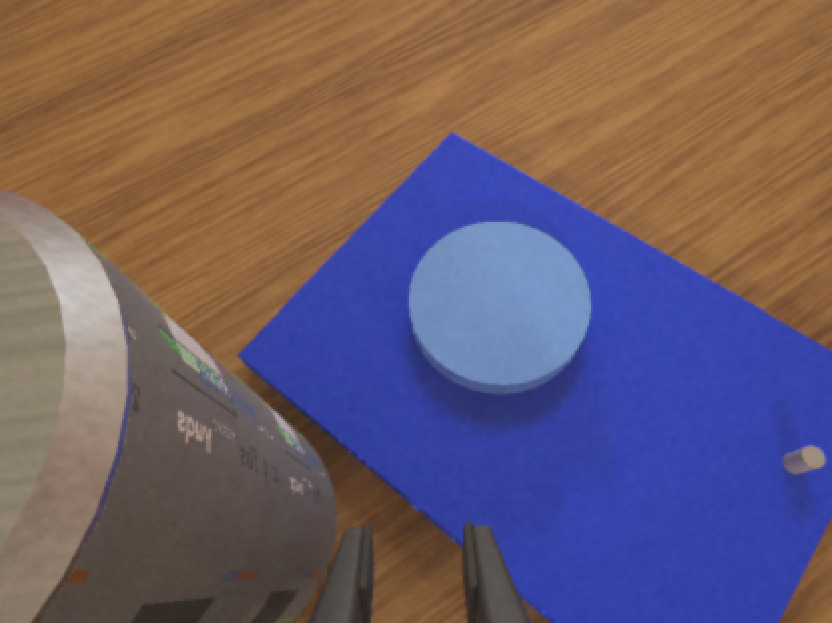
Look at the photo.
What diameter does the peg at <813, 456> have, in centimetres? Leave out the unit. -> 0.5
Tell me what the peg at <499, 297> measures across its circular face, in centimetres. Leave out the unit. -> 5.3
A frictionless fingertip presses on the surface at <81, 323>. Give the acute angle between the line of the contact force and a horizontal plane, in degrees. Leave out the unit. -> 45
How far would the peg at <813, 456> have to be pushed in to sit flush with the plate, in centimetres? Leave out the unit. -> 0.9
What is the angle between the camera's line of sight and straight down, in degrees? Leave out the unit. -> 25
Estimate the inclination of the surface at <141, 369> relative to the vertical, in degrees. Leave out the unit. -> 1
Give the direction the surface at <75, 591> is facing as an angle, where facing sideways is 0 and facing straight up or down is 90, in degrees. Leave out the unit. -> 0
